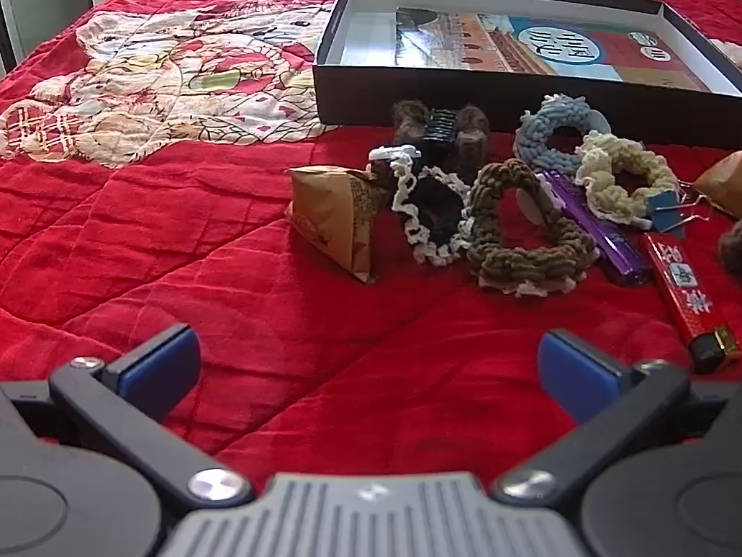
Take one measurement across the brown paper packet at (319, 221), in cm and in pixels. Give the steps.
Real size: about 3.6 cm
Edges: (288, 219), (370, 226)
Size in pixels = sqrt((370 - 288)^2 + (226 - 219)^2) = 82 px
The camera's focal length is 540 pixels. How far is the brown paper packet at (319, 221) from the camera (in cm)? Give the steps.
Distance = focal length * real size / size in pixels = 540 * 3.6 / 82 = 23.7 cm
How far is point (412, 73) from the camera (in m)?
0.305
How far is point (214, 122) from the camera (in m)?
0.335
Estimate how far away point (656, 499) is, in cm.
5.2
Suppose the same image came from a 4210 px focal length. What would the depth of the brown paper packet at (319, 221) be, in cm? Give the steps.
Distance = focal length * real size / size in pixels = 4210 * 3.6 / 82 = 184.8 cm
